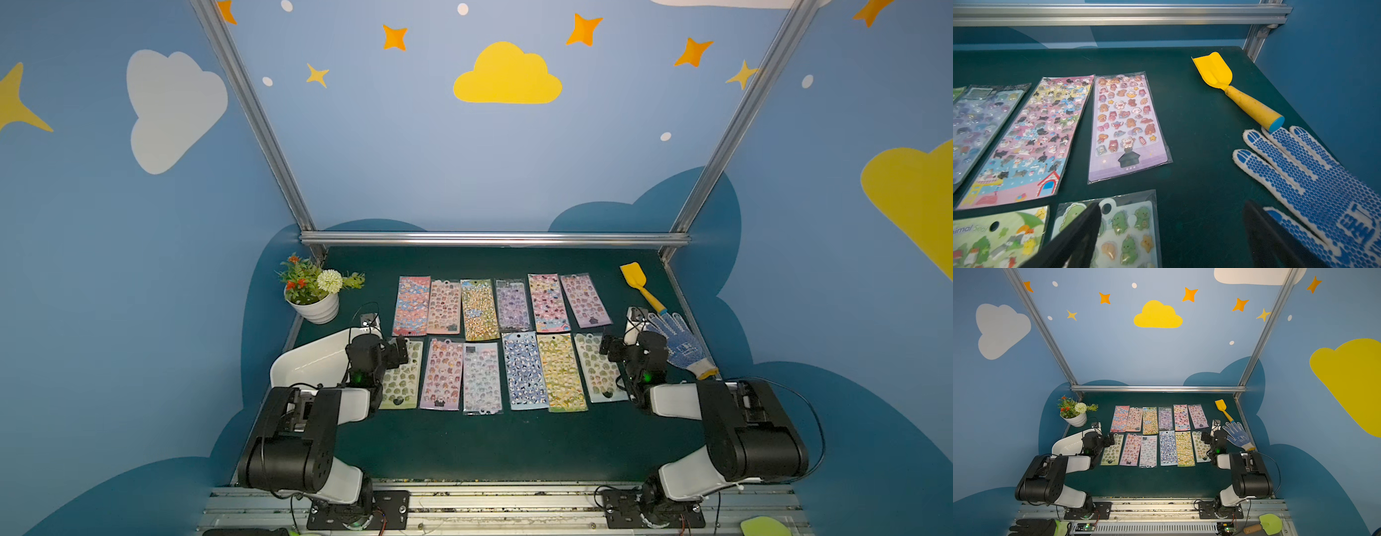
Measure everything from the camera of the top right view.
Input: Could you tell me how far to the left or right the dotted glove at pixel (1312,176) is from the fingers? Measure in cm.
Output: right by 18.0
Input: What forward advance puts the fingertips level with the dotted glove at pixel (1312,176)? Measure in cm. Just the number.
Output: 8.5
